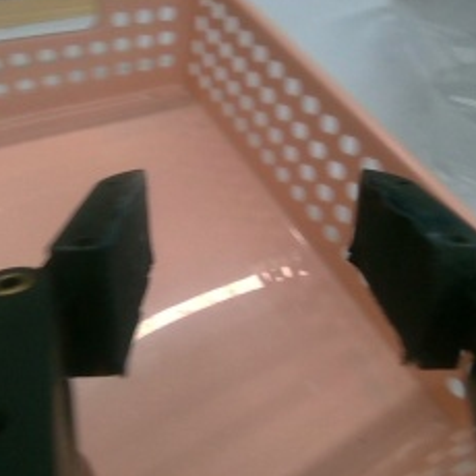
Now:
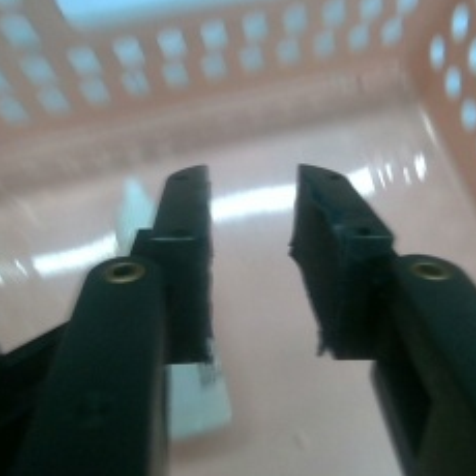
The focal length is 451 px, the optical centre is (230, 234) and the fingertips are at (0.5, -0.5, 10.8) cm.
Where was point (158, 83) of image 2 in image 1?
[15, 92]
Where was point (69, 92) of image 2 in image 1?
out of view
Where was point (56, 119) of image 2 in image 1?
out of view
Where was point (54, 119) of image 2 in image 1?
out of view
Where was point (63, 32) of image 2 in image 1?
out of view
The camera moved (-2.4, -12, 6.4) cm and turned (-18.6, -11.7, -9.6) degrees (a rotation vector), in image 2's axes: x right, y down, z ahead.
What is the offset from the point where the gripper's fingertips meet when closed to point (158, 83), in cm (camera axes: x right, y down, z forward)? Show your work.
In image 1: (15, 92)
Lens distortion: small
With the camera's turn undone = (15, 92) rotated by (18.6, 11.7, 9.6) degrees = (133, -108)
Parallax in y = -108 - 83 = -191 px
Pixels from centre = -108 - 234 = -342 px
Depth = (focal length * move down - pixels from centre * move ahead) / parallax = (451 * (-12) - (-342) * 6.4) / (-191) = (-5412 - (-2188.8)) / (-191) = -3223.2 / (-191) = 16.9 cm
Right of the camera = (x - centre x) * depth / focal length = (158 - 230) * 16.9 / 451 = -2.7 cm
Down from the camera = (y - centre y) * depth / focal length = (83 - 234) * 16.9 / 451 = -5.7 cm
From the fingertips = (right, down, depth) - fingertips = (-2.7, -5.7, 16.9) - (0.5, -0.5, 10.8) = (-3.2, -5.2, 6.1) cm
Would closing now pinch that exact spot? no
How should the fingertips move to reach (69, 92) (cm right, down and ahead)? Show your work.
In image 1: out of view, so can't triangulate
Estimated depth: about 15.8 cm
Right of the camera = (x - centre x) * depth / focal length = (69 - 230) * 15.8 / 451 = -5.6 cm
Down from the camera = (y - centre y) * depth / focal length = (92 - 234) * 15.8 / 451 = -5.0 cm
From the fingertips = (right, down, depth) - fingertips = (-5.6, -5.0, 15.8) - (0.5, -0.5, 10.8) = (-6.1, -4.5, 5.0) cm
Would closing now pinch that exact spot? no
